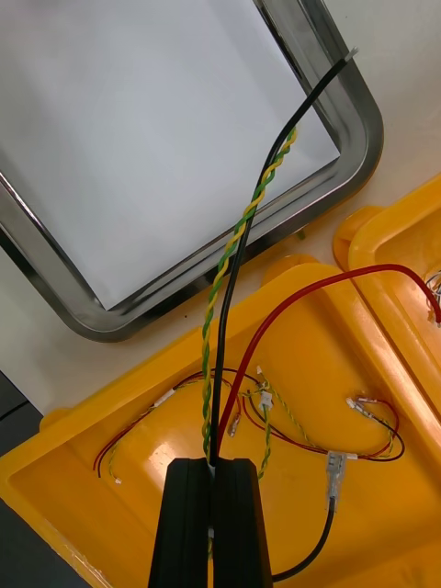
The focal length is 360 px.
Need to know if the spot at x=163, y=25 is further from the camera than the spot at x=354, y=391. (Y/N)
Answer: N
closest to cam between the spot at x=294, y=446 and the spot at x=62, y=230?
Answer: the spot at x=62, y=230
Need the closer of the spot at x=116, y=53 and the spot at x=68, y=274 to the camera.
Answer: the spot at x=116, y=53
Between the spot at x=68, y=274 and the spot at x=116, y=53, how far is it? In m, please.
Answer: 0.159 metres
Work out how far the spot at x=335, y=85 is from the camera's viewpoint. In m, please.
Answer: 0.219 metres
